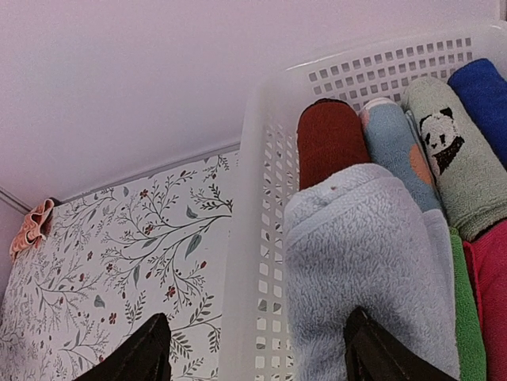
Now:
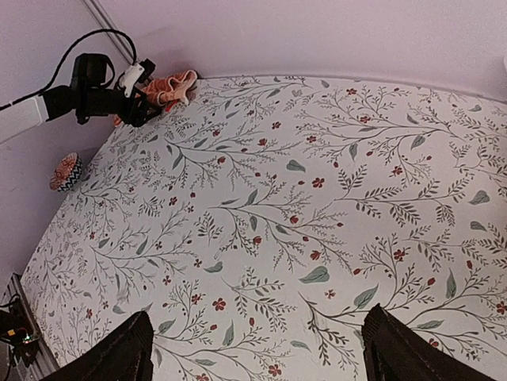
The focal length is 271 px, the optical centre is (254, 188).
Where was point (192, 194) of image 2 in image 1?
[50, 337]
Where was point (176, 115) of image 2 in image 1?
[40, 252]
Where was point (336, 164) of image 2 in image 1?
[124, 295]
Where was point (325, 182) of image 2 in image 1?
[117, 317]
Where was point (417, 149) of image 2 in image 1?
[192, 256]
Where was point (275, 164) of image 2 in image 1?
[88, 302]
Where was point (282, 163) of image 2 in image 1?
[92, 300]
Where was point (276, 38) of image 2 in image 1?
[77, 158]
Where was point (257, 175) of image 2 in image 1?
[79, 314]
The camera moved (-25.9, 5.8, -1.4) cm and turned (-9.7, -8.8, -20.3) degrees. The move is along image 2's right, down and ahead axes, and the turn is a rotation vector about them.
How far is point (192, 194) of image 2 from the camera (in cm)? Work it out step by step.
In image 1: (50, 337)
Lens distortion: too large to triangulate
Depth by eye ≈ 42.4 cm
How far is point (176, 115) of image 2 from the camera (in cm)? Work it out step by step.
In image 1: (40, 252)
Lens distortion: too large to triangulate
Depth by eye ≈ 58.4 cm
